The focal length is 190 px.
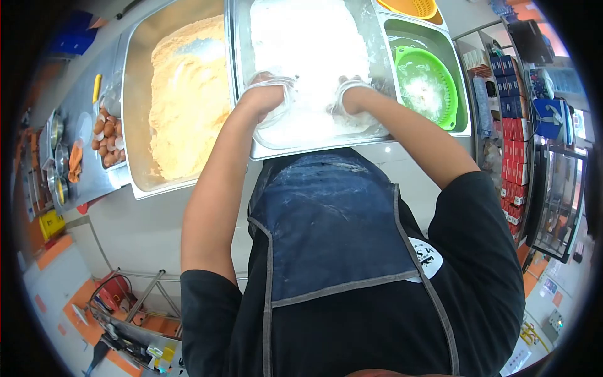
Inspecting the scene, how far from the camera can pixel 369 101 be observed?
0.326 meters

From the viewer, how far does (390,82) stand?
13.27 inches

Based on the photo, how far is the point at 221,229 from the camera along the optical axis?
0.263 metres

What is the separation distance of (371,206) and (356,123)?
0.884 ft

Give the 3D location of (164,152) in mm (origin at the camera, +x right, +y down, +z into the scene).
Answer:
(-408, -112, 435)

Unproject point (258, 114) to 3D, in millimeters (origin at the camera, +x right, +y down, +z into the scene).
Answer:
(-73, -119, 277)

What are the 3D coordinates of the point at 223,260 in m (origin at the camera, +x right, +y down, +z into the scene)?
(-0.122, 0.102, 0.255)

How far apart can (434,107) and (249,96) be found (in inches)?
18.15

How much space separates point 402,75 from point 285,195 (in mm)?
407

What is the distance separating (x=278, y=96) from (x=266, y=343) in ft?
1.084

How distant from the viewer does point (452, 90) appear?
36.2 centimetres

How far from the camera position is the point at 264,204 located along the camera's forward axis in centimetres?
35.4

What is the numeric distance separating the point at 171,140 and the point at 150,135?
7.1 centimetres

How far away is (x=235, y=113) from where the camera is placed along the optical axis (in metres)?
0.261

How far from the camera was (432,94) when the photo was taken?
387 mm

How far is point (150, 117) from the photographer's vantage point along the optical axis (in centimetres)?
38.7

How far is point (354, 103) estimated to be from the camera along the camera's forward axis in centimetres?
35.5
